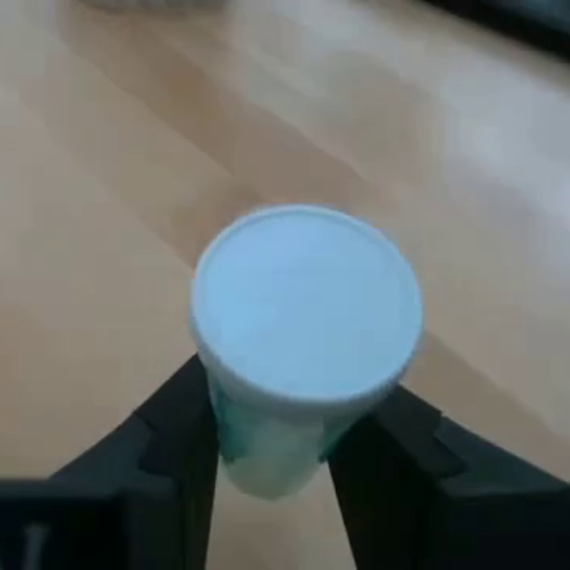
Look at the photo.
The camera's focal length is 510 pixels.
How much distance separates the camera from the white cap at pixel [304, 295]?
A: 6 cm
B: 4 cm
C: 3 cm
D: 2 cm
A: 6 cm
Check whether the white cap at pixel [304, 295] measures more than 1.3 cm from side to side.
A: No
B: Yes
B: Yes
